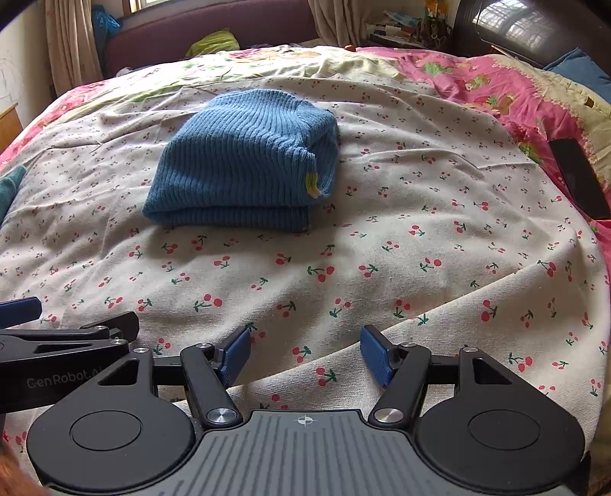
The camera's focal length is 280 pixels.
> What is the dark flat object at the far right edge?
It is a thin black rectangular object that looks like a phone.
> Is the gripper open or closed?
It is open.
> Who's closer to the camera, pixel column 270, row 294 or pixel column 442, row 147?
pixel column 270, row 294
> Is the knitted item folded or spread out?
The knitted item is folded.
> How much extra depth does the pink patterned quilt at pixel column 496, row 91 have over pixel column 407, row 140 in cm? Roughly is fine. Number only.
14
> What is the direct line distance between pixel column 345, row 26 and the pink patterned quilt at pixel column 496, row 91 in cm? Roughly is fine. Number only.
144
